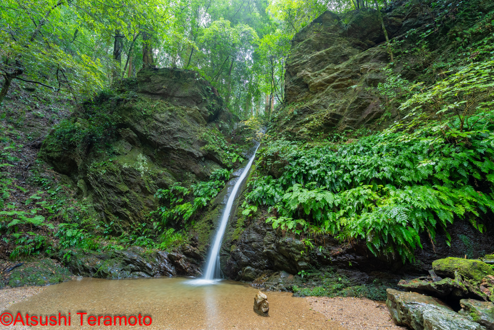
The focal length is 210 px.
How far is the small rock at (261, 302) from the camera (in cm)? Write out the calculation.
Endpoints: (262, 292), (260, 314)
Physical span ≈ 34.6 cm
Apparent span = √((262 − 260)² + (314 − 292)²) = 22 px
Depth = focal length × physical span ÷ apparent span = 210 × 34.6 ÷ 22 = 330.3 cm
